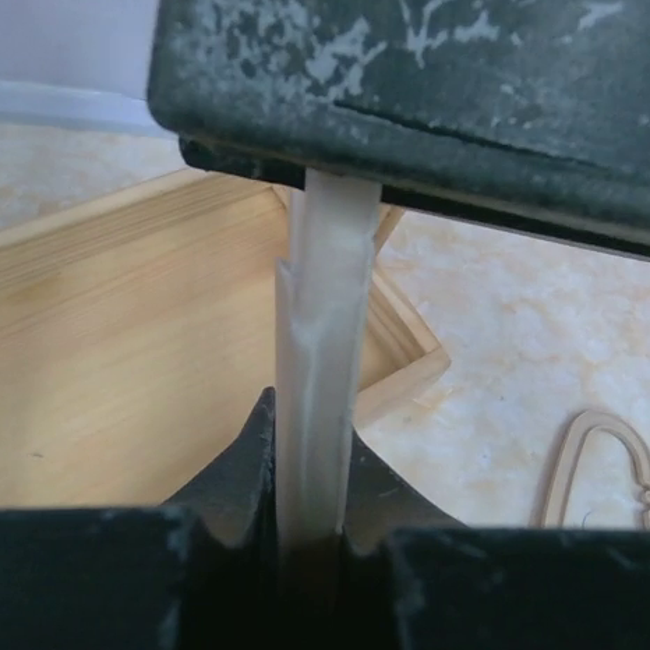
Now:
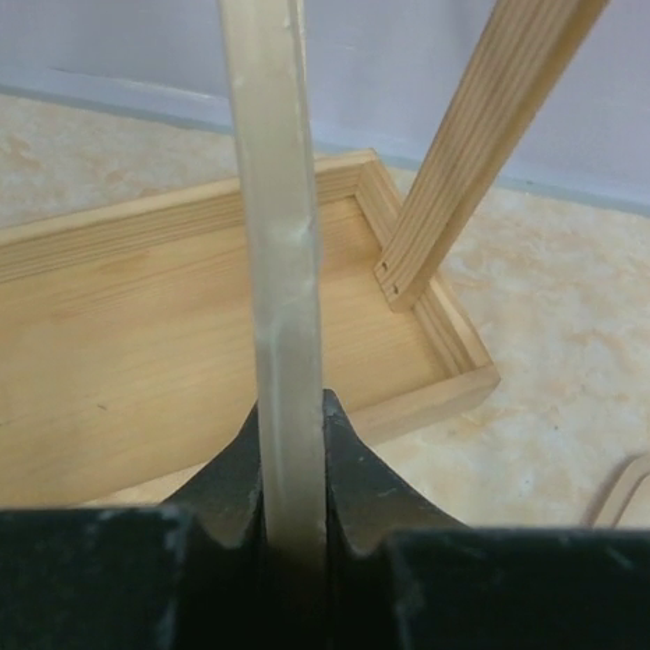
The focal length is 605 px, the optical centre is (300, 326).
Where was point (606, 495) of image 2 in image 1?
[557, 457]
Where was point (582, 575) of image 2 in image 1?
on the gripper
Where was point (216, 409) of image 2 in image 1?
[165, 436]
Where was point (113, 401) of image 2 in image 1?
[49, 445]
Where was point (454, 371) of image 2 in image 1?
[402, 359]
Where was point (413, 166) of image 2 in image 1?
hidden
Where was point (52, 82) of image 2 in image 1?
out of view
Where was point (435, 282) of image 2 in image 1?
[373, 270]
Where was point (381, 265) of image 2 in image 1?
hidden
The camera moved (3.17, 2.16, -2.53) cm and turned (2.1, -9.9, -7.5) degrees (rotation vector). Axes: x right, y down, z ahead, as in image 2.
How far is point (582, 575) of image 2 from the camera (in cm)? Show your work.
Same point in image 1: it moves with the camera, so can't triangulate
Estimated depth ≈ 3.1 cm
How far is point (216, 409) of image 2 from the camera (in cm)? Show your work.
Same point in image 1: (165, 436)
Lens distortion: small
Corrected for the turn = (165, 436) rotated by (-2.1, 9.9, 7.5) degrees = (257, 444)
Parallax in x = 257 − 216 = 41 px
Pixels from centre = 257 − 300 = -43 px
Depth = (focal length × move right − pixels from centre × move ahead) / parallax = (605 × 3.17 − (-43) × (-2.53)) / 41 = (1917.85 − 108.79) / 41 = 1809.06 / 41 = 44.1 cm
